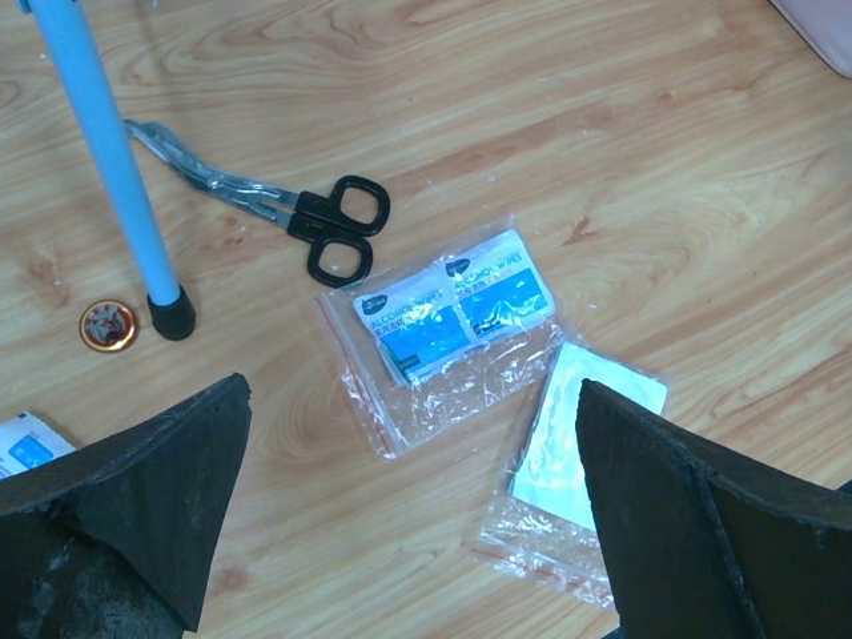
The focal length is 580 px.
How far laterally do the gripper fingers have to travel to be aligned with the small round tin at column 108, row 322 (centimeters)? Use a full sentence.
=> The TCP must translate sideways to align with the small round tin at column 108, row 322, by 14.6 cm left.
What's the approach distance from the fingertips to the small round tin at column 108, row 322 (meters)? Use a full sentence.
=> Projected onto the approach axis, the distance from the fingertips to the small round tin at column 108, row 322 comes to 0.093 m.
